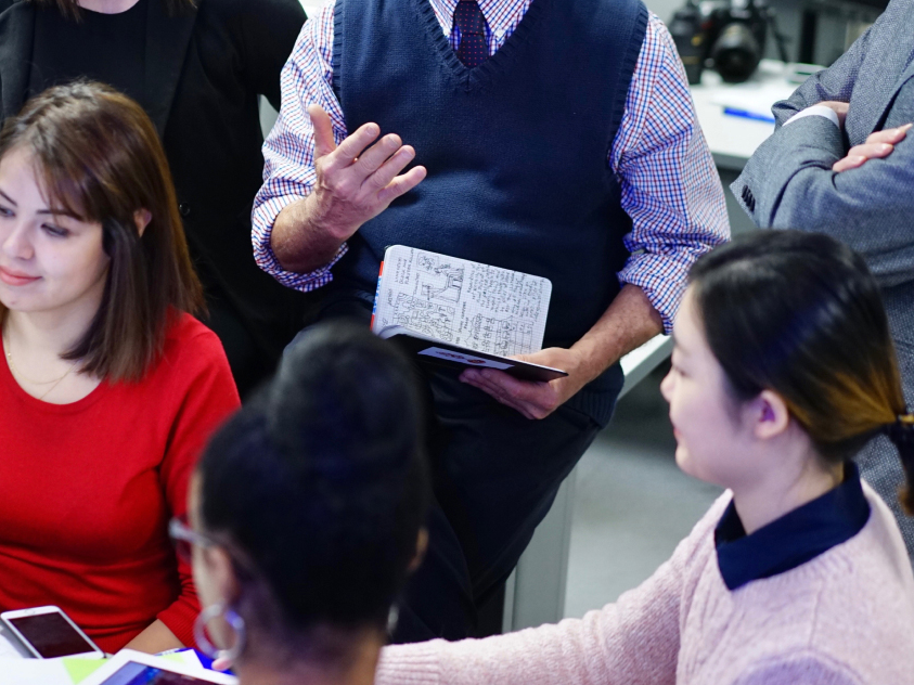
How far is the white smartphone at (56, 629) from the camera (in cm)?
150.5
